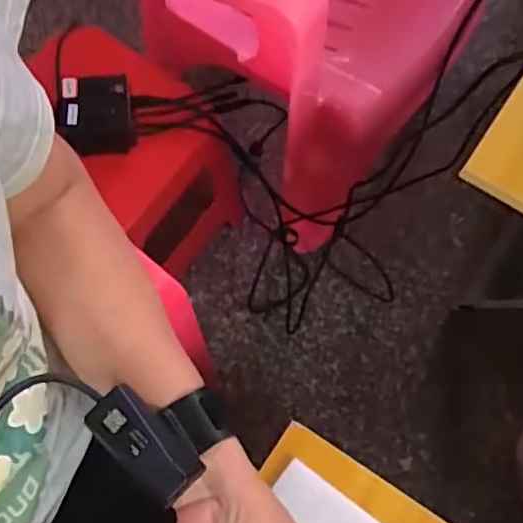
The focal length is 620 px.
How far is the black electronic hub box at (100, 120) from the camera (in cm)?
82.1
